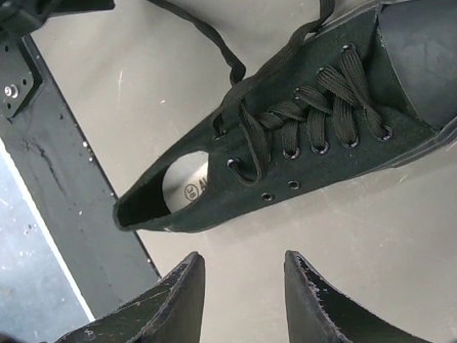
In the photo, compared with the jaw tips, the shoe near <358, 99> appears higher.
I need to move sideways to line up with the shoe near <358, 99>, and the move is 55 millimetres right.
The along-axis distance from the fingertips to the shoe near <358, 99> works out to 85 millimetres.
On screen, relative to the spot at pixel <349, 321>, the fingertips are higher.
